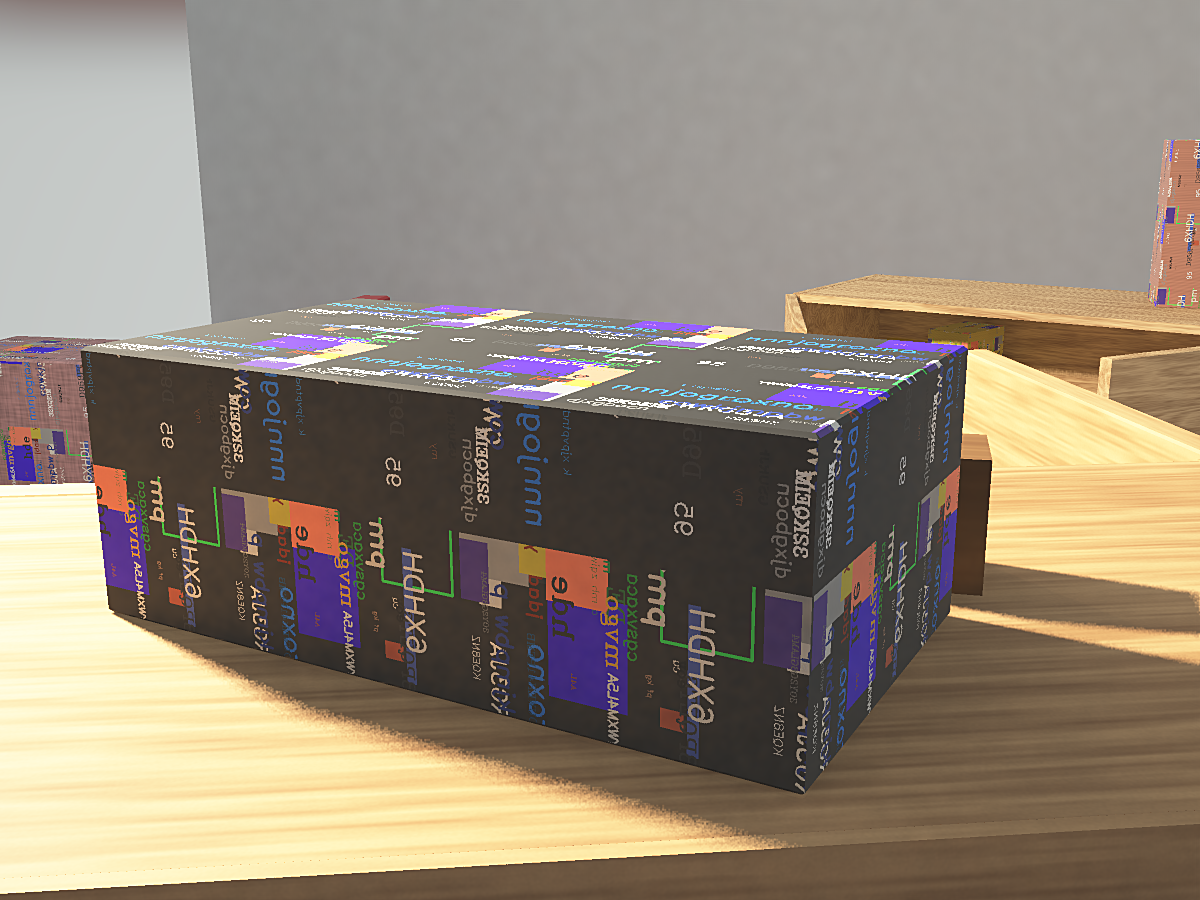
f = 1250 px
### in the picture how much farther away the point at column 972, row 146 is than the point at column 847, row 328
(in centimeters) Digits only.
187.1

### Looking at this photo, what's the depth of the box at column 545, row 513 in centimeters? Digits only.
22.1

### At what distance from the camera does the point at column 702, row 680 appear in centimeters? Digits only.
21.3

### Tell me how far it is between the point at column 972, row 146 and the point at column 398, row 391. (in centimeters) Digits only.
375.1

